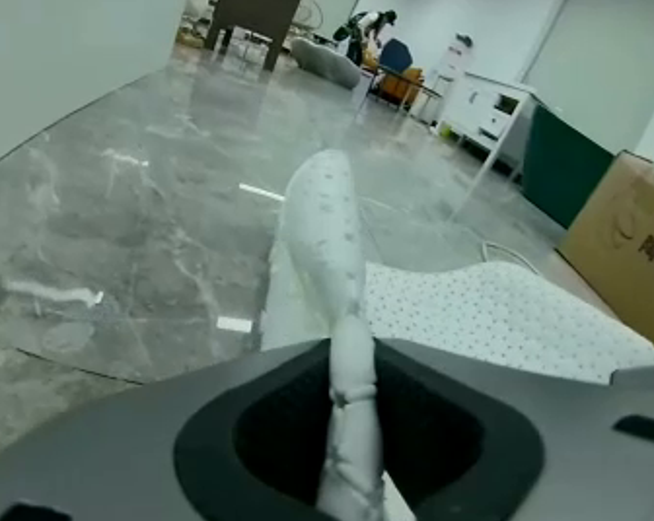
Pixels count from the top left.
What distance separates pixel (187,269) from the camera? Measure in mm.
265 mm

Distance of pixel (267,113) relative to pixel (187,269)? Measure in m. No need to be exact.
0.68 m

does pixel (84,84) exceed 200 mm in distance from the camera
yes

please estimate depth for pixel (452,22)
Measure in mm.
3329 mm

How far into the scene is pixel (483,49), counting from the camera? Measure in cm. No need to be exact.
281 cm

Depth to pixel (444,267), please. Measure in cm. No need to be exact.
47 cm

